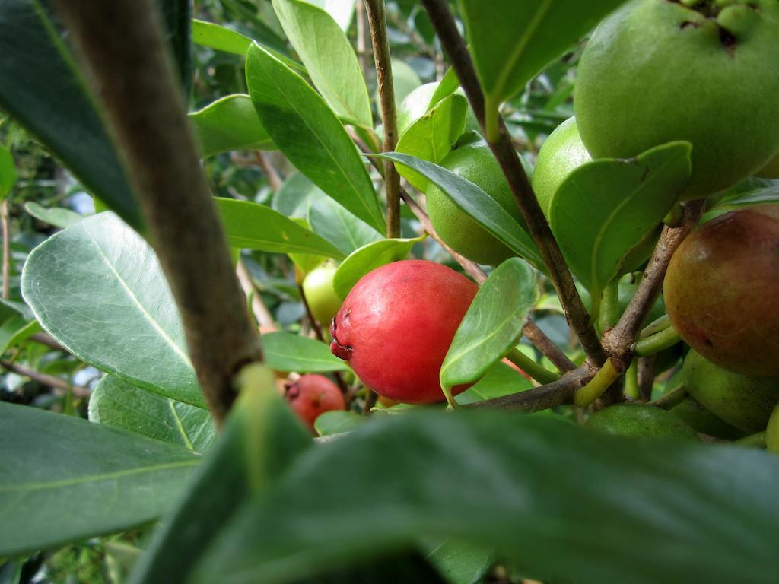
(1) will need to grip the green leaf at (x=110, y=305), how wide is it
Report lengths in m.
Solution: It's about 0.028 meters across.
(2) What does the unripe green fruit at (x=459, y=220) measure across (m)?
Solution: Around 0.027 meters, I'd say.
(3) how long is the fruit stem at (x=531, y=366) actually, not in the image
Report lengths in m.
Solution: close to 0.012 meters
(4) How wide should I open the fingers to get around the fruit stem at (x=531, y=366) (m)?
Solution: About 0.003 meters.
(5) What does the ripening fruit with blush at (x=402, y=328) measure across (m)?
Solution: 0.030 meters wide.
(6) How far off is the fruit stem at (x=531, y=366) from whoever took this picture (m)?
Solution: That's 0.211 meters.
